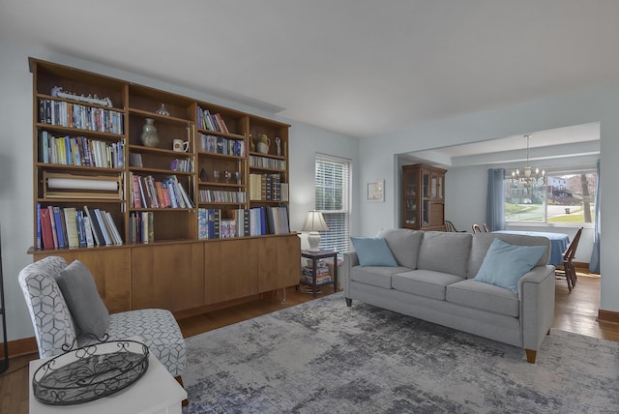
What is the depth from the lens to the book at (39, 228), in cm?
236.1
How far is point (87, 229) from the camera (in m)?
2.523
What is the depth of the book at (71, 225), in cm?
246.1
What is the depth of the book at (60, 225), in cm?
243.6
